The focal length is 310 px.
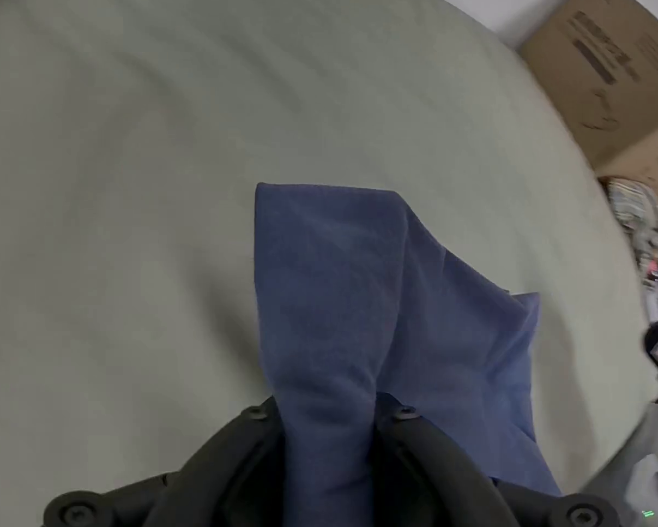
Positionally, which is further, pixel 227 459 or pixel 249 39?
pixel 249 39

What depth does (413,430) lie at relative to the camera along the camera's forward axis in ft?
0.25

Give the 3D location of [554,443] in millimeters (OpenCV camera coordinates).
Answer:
(226, 182, 221)

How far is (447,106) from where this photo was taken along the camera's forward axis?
34.4 cm

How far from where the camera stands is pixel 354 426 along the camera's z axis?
0.09 meters

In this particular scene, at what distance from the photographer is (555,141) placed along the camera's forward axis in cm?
52.4

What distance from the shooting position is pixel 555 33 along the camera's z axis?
659 mm

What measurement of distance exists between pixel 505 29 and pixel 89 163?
4.136ft

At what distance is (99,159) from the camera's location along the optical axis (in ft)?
0.52

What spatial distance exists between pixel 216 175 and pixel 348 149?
11.0cm

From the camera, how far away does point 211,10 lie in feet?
0.81

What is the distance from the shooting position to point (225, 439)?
73 millimetres

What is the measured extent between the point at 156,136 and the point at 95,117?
0.06 meters

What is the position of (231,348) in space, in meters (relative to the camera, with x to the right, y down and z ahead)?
(-0.052, 0.045, 0.155)

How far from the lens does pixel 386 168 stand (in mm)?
249

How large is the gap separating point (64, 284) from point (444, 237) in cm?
27.2

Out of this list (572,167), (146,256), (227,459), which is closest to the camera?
(227,459)

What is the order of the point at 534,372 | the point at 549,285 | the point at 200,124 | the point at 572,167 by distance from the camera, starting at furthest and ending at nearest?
the point at 572,167
the point at 549,285
the point at 534,372
the point at 200,124

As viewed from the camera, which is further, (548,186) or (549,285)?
(548,186)

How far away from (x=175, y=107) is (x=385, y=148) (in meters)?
0.18

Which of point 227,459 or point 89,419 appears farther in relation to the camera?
point 89,419

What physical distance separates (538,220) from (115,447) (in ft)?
1.52

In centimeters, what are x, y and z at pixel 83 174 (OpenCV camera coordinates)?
(-15.5, -5.6, 15.0)
